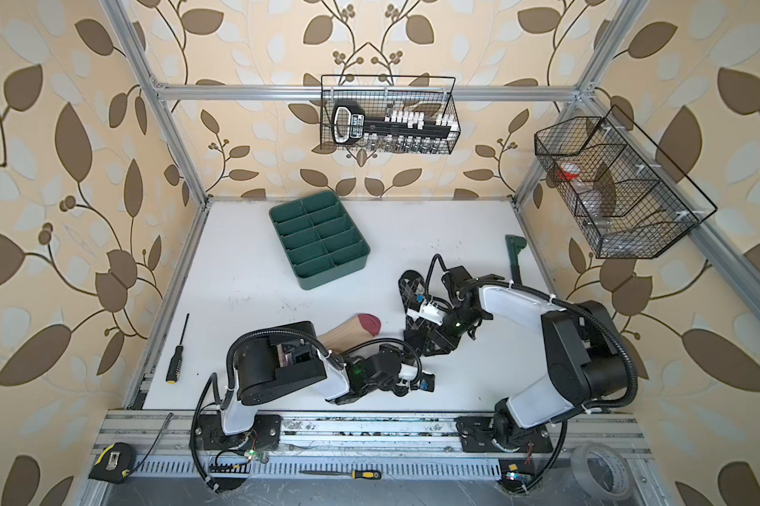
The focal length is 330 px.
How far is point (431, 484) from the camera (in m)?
0.695
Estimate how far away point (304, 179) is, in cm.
120.4
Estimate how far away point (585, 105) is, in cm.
92.0
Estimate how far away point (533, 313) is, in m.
0.534
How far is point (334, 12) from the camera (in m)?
0.800
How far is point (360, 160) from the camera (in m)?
1.137
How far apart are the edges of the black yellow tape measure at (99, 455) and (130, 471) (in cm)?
7.5
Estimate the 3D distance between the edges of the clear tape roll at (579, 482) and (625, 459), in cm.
10.9
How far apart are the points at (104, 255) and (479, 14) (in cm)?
105.6
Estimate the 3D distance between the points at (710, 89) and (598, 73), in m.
0.298
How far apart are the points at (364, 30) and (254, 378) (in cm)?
81.4
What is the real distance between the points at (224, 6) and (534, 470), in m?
1.258
